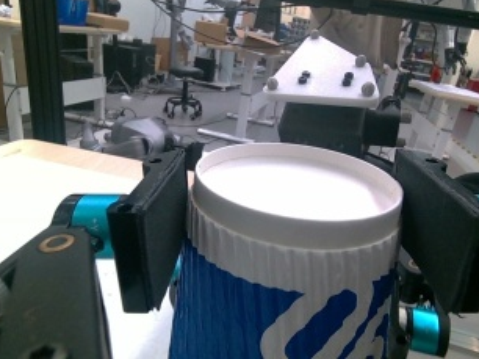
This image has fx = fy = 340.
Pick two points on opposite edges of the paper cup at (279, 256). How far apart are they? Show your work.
True size ≈ 5.3 cm
Edge pixels: (185, 245), (392, 270)
Size in the image = sqrt((392 - 185)^2 + (270 - 245)^2) = 209 px
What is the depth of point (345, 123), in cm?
16.0
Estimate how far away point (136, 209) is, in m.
0.071
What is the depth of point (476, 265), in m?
0.070
